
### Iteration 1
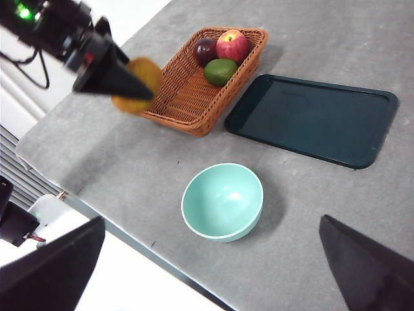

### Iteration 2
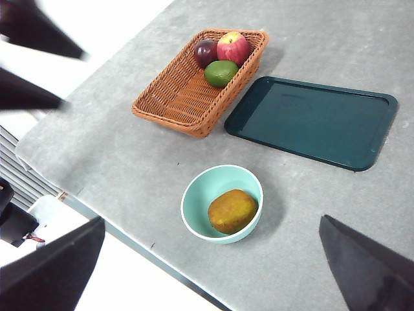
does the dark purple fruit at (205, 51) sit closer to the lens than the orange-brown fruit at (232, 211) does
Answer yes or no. No
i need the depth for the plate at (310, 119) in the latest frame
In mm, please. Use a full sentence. The range from the camera to the plate at (310, 119) in the latest frame is 515mm.
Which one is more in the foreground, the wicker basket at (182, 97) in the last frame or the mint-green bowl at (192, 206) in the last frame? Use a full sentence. Measured from the camera, the closer of the wicker basket at (182, 97) in the last frame and the mint-green bowl at (192, 206) in the last frame is the mint-green bowl.
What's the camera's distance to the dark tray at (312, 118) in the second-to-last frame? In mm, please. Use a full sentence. The distance between the lens and the dark tray at (312, 118) in the second-to-last frame is 511mm.
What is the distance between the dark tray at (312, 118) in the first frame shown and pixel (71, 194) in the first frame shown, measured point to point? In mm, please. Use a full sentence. From the dark tray at (312, 118) in the first frame shown to pixel (71, 194) in the first frame shown it is 484mm.
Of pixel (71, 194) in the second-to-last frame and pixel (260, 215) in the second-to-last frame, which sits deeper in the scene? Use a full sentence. Seen from the camera, of pixel (71, 194) in the second-to-last frame and pixel (260, 215) in the second-to-last frame the further one is pixel (71, 194) in the second-to-last frame.
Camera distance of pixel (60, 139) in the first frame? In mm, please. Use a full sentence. Relative to the camera, pixel (60, 139) in the first frame sits at a depth of 709mm.
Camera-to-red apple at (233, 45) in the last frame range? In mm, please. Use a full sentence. The red apple at (233, 45) in the last frame appears at a camera distance of 600mm.
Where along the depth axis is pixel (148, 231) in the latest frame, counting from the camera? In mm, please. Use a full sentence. The depth of pixel (148, 231) in the latest frame is 480mm.
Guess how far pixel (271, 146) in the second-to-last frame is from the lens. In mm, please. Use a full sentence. The camera is separated from pixel (271, 146) in the second-to-last frame by 508mm.
